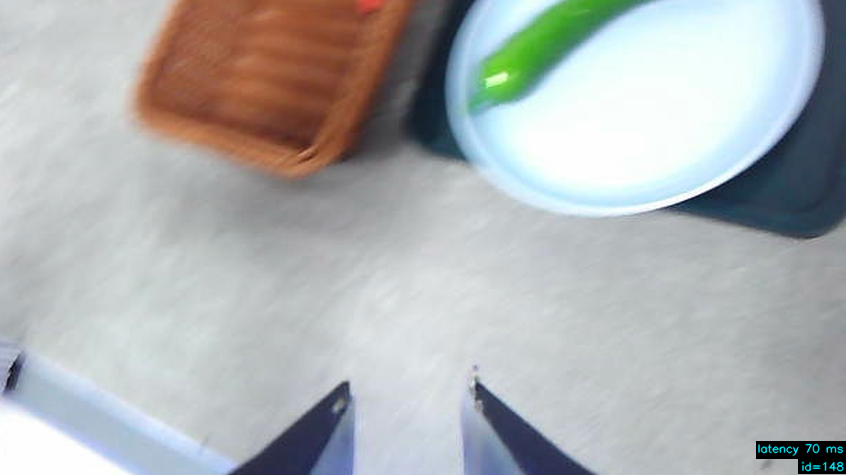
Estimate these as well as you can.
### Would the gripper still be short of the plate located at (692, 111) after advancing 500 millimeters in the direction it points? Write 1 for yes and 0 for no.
0

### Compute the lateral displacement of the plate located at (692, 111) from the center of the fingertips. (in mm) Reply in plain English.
About 163 millimeters to the right, I think.

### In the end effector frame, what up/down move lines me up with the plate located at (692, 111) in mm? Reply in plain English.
Should be 29 millimeters up.

